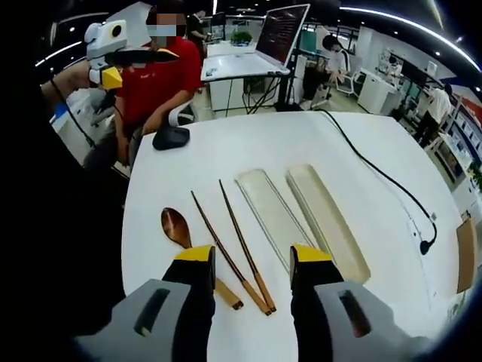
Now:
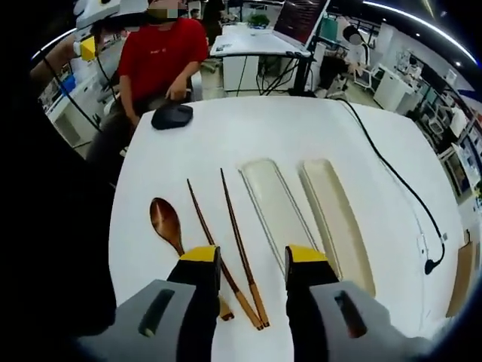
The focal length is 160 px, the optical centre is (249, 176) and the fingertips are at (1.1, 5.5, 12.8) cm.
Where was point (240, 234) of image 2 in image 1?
[241, 233]
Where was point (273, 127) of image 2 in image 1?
[261, 142]
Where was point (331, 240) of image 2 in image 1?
[322, 234]
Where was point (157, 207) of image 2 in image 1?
[168, 216]
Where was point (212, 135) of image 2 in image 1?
[208, 152]
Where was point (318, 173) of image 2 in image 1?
[303, 176]
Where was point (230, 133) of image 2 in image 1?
[224, 150]
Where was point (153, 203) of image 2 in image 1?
[163, 212]
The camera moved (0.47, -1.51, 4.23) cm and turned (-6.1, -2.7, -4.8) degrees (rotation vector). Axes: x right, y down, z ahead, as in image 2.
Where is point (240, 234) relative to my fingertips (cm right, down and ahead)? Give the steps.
Match in image 1: (241, 233)
Lens distortion: small
Corrected for the turn = (241, 233) rotated by (6.1, 2.7, 4.8) degrees = (245, 214)
Shift in y = 214 - 234 = -20 px
Pixels from centre = 214 - 176 = 38 px
Depth = (focal length * move down - pixels from centre * move ahead) / shift = (160 * (-1.51) - 38 * 4.23) / (-20) = (-241.6 - 160.74) / (-20) = -402.34 / (-20) = 20.1 cm
Right of the camera: about -1.1 cm
Down from the camera: about 7.7 cm
Offset = (right, down, depth) - fingertips = (-1.1, 7.7, 20.1) - (1.1, 5.5, 12.8) = (-2.2, 2.2, 7.3) cm
Between the fingers? no
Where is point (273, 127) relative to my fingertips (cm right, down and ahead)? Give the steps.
Match in image 1: (261, 142)
Lens distortion: small
Corrected for the turn = (261, 142) rotated by (6.1, 2.7, 4.8) degrees = (273, 125)
Shift in y = 125 - 127 = -2 px, too small to triangulate
Depth by eye: about 30.5 cm
Right of the camera: about 4.9 cm
Down from the camera: about -9.7 cm
Offset = (right, down, depth) - fingertips = (4.9, -9.7, 30.5) - (1.1, 5.5, 12.8) = (3.8, -15.2, 17.7) cm
Between the fingers? no
